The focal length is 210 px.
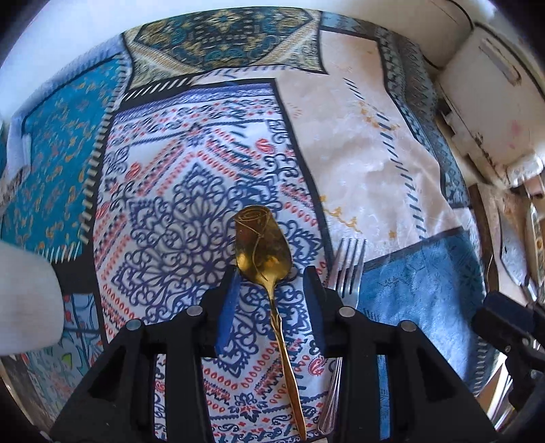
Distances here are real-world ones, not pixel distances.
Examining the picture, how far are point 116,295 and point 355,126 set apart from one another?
24.6 centimetres

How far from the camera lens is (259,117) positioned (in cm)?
16.4

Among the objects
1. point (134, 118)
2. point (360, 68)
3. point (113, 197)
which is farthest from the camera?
point (360, 68)

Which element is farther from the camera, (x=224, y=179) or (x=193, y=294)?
(x=224, y=179)

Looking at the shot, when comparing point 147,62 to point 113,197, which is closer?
point 113,197

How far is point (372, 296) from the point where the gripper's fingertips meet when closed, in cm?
7.6

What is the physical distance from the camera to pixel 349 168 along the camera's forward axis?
160 millimetres

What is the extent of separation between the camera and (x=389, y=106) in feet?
0.678

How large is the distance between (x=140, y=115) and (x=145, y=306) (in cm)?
16.7

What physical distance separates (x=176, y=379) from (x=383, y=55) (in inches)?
14.55

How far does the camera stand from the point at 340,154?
164 millimetres

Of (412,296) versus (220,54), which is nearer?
(412,296)

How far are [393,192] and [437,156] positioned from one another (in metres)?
0.121

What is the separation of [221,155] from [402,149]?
0.580ft

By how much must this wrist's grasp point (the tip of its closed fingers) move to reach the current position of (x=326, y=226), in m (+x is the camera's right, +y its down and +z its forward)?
(0.036, -0.030, 0.010)

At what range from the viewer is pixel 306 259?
132 millimetres

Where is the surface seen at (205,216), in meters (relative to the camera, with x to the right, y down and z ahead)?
(-0.045, -0.002, 0.134)

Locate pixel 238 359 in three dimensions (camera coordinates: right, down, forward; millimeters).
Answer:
(-21, 88, 109)

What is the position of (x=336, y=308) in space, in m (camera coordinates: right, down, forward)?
(0.027, 0.038, 0.081)

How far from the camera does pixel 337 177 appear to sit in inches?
6.11

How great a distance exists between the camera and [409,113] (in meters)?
0.213

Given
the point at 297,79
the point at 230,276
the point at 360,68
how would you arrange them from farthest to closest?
the point at 360,68, the point at 297,79, the point at 230,276

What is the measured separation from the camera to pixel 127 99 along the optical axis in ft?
0.511

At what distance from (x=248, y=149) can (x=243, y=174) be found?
0.023 meters

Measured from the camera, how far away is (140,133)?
0.145 m

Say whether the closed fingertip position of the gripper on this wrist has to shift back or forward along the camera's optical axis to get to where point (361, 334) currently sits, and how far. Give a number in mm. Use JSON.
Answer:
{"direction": "back", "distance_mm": 67}

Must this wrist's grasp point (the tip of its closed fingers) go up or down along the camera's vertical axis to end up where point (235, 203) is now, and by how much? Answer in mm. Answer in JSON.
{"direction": "up", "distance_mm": 45}
